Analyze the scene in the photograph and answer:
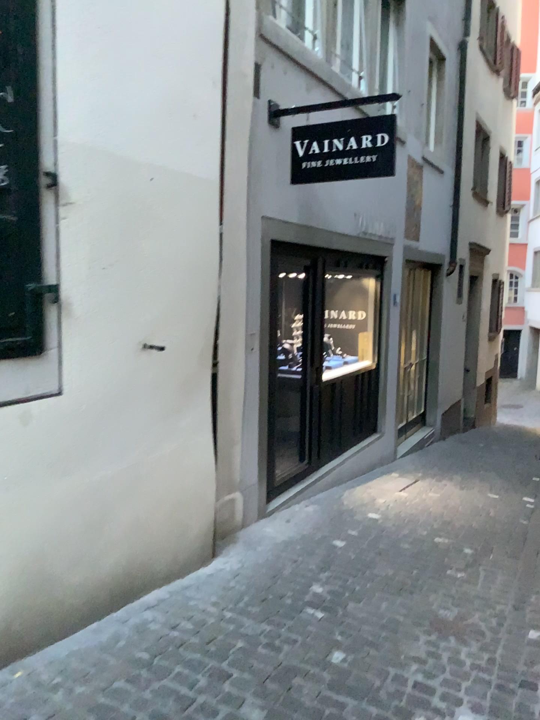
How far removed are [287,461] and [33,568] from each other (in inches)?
112

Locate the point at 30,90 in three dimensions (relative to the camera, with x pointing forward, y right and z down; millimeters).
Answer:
(2158, -853, -940)

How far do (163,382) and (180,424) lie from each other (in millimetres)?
287

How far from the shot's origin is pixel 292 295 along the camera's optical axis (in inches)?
193

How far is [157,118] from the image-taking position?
108 inches

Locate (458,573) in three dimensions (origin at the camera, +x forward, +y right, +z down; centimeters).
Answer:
(384, 121, 141)

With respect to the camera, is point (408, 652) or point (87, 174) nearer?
point (87, 174)

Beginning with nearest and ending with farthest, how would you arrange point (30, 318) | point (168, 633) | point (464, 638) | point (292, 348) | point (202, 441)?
point (30, 318) < point (168, 633) < point (464, 638) < point (202, 441) < point (292, 348)

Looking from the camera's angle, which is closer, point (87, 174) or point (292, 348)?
point (87, 174)

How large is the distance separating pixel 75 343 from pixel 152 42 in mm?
1384

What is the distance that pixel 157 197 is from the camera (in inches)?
111

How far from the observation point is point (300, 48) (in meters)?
4.47

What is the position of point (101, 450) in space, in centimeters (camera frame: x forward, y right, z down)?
(263, -73, 43)

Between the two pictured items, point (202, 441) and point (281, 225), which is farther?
point (281, 225)

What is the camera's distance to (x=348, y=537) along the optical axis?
4.34 m

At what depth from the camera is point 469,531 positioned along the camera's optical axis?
15.7 feet

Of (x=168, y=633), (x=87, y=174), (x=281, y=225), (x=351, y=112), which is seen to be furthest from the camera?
(x=281, y=225)

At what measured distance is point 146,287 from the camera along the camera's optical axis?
110 inches

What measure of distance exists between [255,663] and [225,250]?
91.9 inches

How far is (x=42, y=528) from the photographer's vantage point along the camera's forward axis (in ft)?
7.77

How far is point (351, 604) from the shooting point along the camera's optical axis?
317 cm

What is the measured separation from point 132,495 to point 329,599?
1215mm

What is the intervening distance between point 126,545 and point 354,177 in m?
2.74
